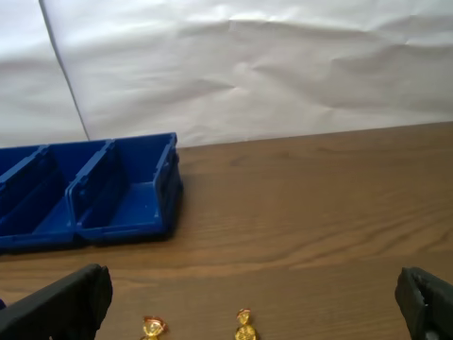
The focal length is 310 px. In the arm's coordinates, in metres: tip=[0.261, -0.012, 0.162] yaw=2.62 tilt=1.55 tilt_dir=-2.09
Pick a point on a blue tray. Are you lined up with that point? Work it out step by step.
Blue tray: pixel (93, 190)
Spot straight below the gripper: below the image
Error right in the image ≈ -0.215 m
Error up in the image ≈ 0.246 m
Image right, in the arm's axes = (cos(yaw), sin(yaw)) = (cos(2.62), sin(2.62)) = (-0.867, 0.498)
Image up, in the arm's axes = (-sin(yaw), cos(yaw)) = (-0.498, -0.867)
Move = error right * image right + error up * image up = -0.215 * (-0.867, 0.498) + 0.246 * (-0.498, -0.867) = (0.064, -0.320) m
New position = tip + move = (0.261, -0.012) + (0.064, -0.320) = (0.325, -0.332) m
Length of the move = sqrt(0.064^2 + (-0.320)^2) = 0.326 m
Lined up (within 0.02 m)? 0.326 >= 0.02, so no
